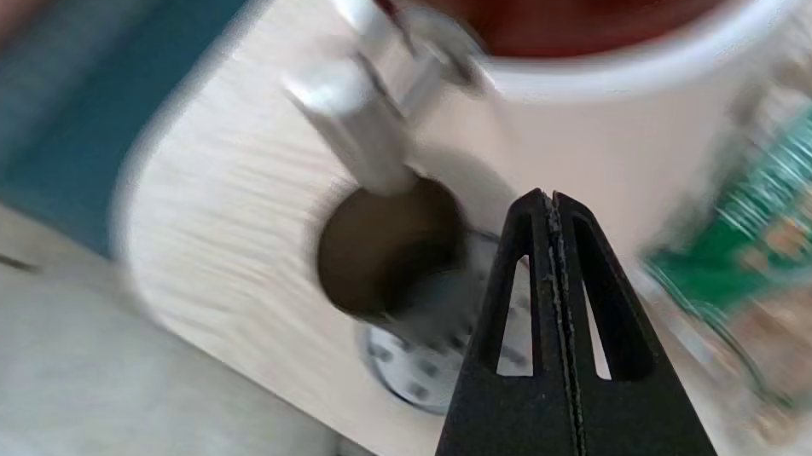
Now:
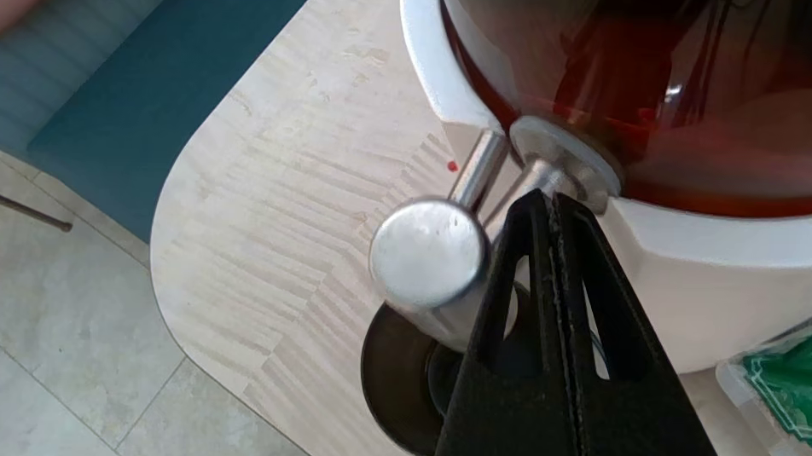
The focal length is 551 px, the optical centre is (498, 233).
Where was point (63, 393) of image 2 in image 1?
[36, 435]
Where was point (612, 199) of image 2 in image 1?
[474, 60]
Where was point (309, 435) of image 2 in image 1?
[278, 384]
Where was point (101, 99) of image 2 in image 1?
[68, 131]
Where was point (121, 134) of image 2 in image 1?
[89, 162]
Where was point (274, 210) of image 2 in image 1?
[237, 191]
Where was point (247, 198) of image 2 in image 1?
[213, 183]
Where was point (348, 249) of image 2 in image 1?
[307, 218]
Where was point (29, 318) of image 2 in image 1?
out of view
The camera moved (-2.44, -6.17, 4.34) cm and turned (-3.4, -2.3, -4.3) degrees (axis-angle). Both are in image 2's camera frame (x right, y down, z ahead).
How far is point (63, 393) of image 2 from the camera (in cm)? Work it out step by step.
Same point in image 1: (36, 435)
Lens distortion: too large to triangulate
Estimated depth: about 121.0 cm
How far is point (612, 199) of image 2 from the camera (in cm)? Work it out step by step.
Same point in image 1: (474, 60)
Lens distortion: small
Without the rotation = (474, 60) rotated by (3.4, 2.3, 4.3) degrees = (510, 23)
Shift in y = 23 - 199 = -176 px
Pixels from centre = 23 - 233 = -210 px
Depth = (focal length * move down - pixels from centre * move ahead) / shift = (551 * (-6.17) - (-210) * 4.34) / (-176) = (-3399.67 - (-911.4)) / (-176) = -2488.27 / (-176) = 14.1 cm
